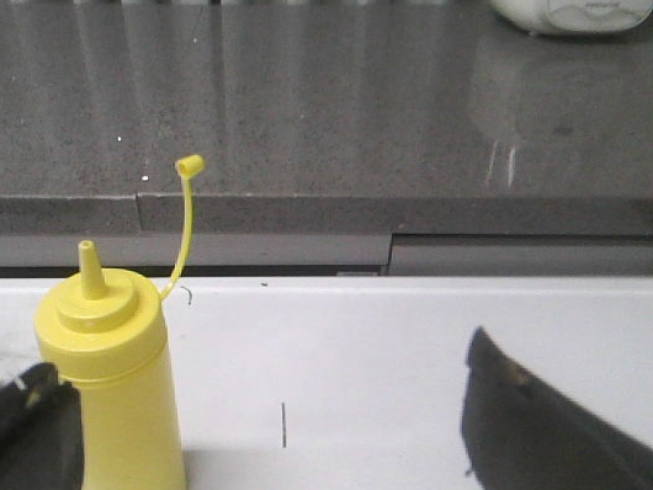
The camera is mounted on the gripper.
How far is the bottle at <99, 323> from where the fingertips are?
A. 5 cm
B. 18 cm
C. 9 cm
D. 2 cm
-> B
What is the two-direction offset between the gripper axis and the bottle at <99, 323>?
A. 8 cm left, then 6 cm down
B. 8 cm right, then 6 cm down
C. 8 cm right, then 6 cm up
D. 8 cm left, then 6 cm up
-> A
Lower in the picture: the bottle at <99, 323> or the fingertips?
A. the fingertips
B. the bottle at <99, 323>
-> A
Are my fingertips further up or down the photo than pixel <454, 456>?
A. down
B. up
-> B
